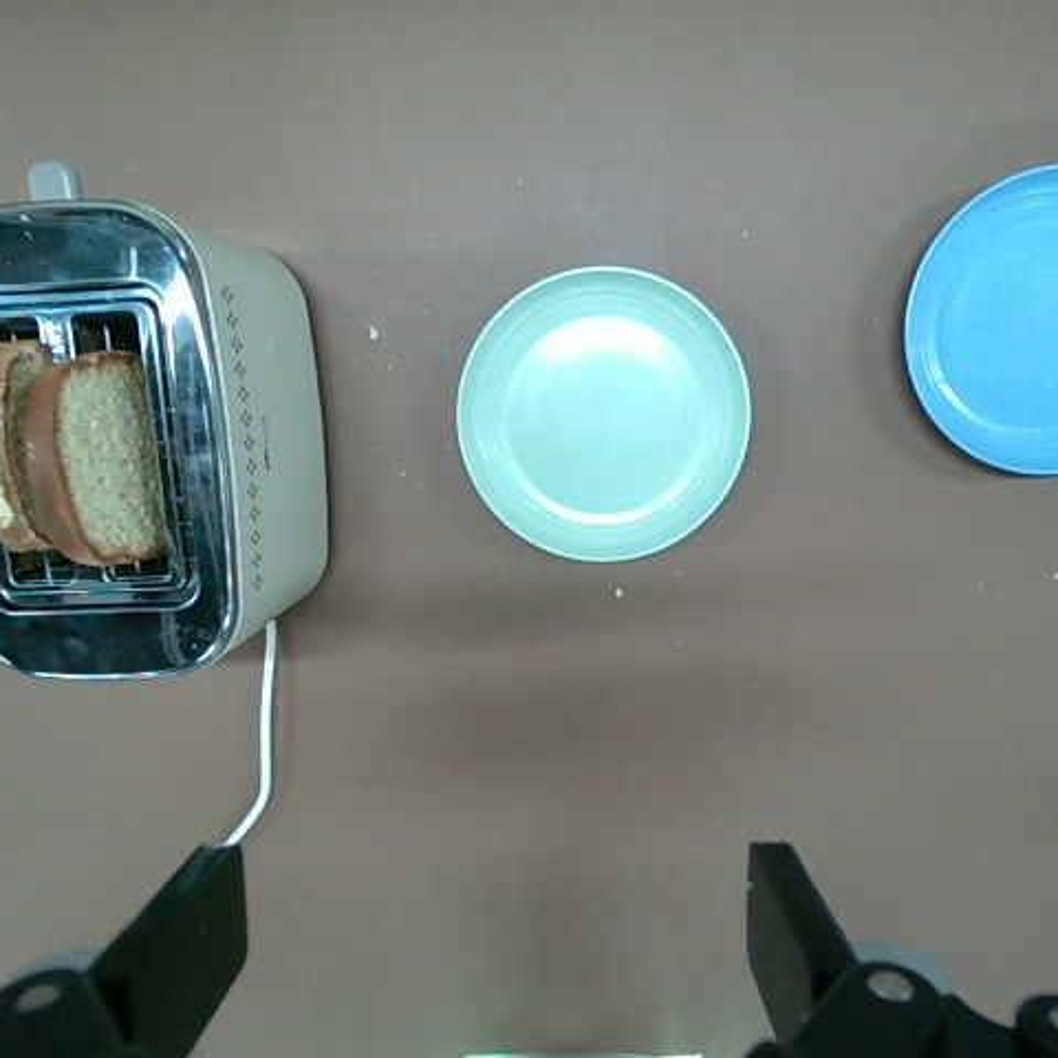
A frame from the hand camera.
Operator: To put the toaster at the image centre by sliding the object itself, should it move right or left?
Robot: Right.
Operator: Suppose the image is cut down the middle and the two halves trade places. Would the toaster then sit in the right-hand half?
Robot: Yes.
